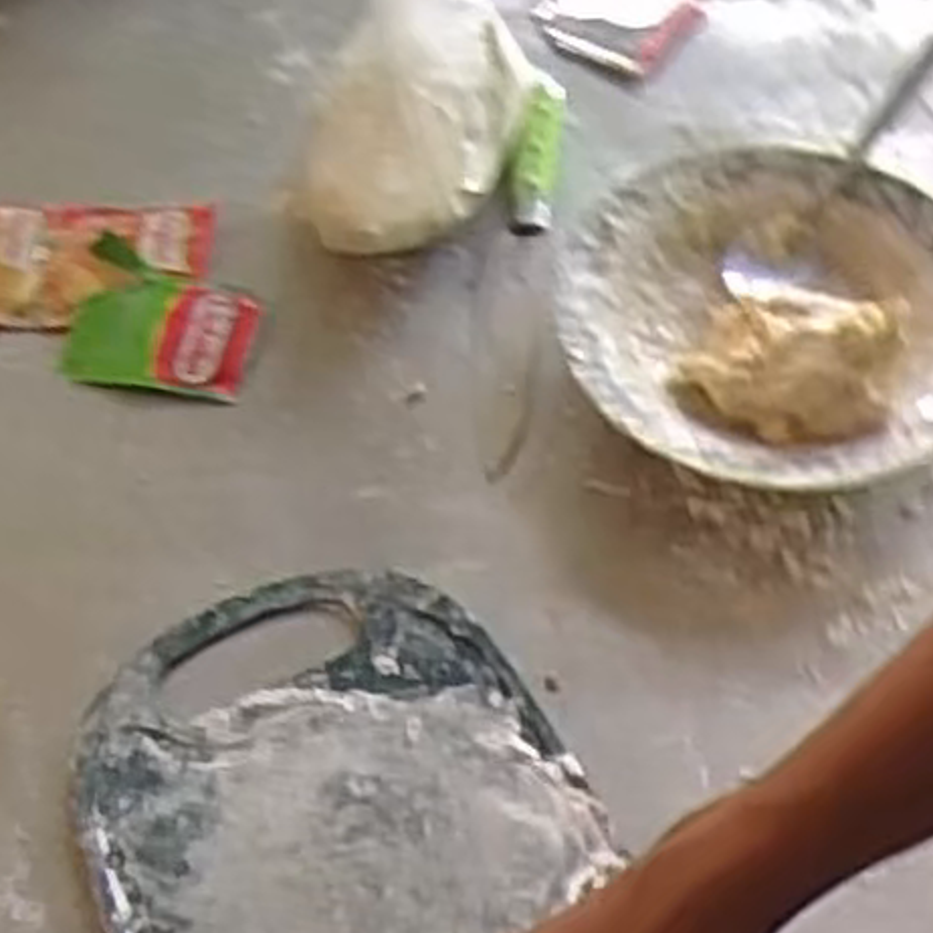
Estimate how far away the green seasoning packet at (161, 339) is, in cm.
70.6
